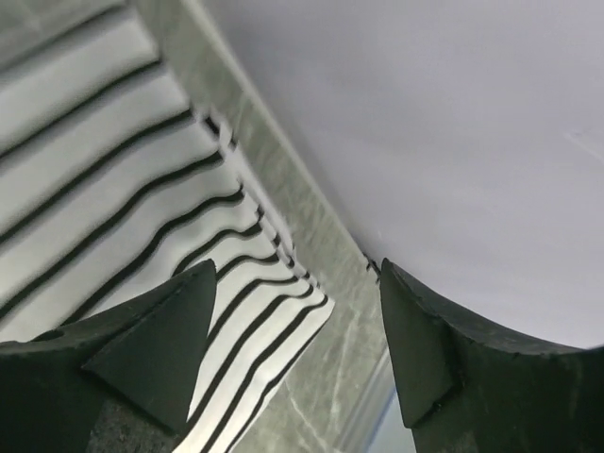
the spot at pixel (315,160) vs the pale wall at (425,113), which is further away the spot at pixel (315,160)
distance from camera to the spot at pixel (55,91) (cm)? 11.2 centimetres
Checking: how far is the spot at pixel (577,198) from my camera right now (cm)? 17.4 centimetres
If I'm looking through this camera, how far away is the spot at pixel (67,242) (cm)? 13.1 centimetres
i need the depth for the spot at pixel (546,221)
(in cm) 19.8 centimetres
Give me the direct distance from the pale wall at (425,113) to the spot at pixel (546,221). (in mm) 92 millimetres
